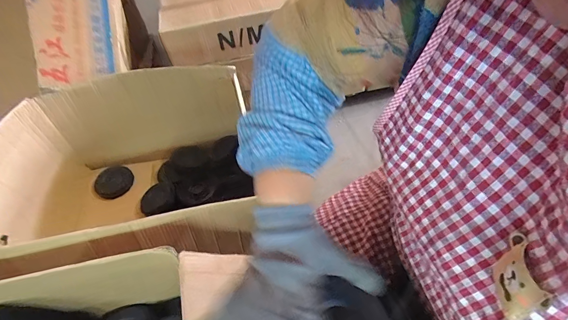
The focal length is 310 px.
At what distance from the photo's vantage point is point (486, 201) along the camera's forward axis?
20.5cm

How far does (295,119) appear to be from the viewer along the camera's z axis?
1.061 ft

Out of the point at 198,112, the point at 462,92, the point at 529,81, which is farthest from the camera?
the point at 198,112

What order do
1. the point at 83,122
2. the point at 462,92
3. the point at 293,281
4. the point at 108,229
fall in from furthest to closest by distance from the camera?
the point at 83,122 > the point at 108,229 > the point at 293,281 > the point at 462,92

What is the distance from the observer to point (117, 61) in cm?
115.7

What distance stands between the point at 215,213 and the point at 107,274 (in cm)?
22.2

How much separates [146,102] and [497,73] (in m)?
1.04

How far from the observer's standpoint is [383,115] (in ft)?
0.90

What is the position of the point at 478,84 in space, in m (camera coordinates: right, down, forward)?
(0.129, -0.050, 0.205)

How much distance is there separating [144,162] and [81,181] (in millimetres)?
203

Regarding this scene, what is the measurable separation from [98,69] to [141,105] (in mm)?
218

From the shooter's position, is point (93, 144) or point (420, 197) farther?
point (93, 144)

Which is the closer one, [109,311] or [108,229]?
[108,229]

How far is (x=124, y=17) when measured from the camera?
4.866ft

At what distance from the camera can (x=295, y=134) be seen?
0.32 metres

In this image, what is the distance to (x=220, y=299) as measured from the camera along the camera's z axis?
0.51 metres

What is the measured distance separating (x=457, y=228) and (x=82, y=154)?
1148 mm

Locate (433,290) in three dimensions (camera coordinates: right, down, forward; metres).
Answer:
(0.123, 0.107, 0.253)

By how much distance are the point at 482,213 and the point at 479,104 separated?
7.3cm

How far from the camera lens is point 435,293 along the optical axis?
252 mm

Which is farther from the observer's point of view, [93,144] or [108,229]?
[93,144]

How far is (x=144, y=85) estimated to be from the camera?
0.96m

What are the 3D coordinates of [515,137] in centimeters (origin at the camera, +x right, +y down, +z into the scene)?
(14.3, -1.4, 19.0)
